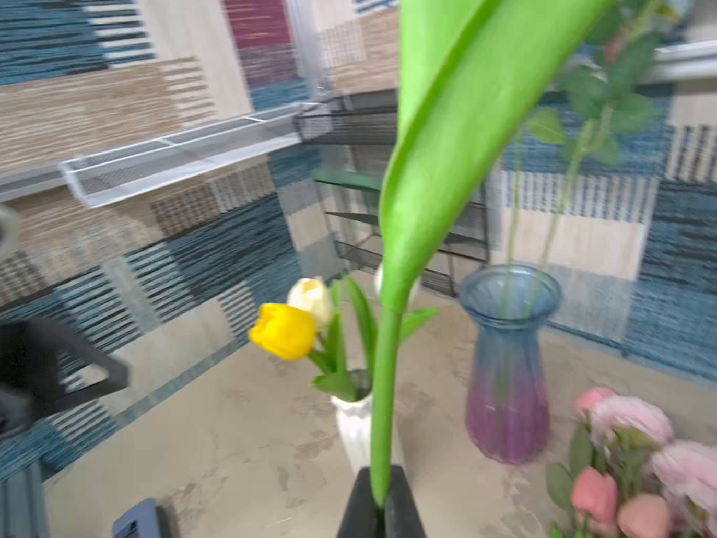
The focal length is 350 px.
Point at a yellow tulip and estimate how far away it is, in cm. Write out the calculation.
Position in the image: (283, 332)
Opposite edges: (258, 319), (313, 343)
Size in the image = √((313 − 258)² + (343 − 319)²) = 60 px
Real size ≈ 4.0 cm
Distance from the camera = focal length × real size / size in the image = 350 × 4.0 / 60 = 23.3 cm
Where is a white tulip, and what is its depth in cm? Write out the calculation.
Position in the image: (310, 293)
Opposite edges: (295, 284), (333, 316)
Size in the image = √((333 − 295)² + (316 − 284)²) = 50 px
Real size ≈ 3.7 cm
Distance from the camera = focal length × real size / size in the image = 350 × 3.7 / 50 = 25.9 cm
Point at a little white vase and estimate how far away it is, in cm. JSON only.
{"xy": [352, 410], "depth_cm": 33.9}
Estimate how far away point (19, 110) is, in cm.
49.2
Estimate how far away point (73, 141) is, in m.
0.540
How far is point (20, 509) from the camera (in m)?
0.530
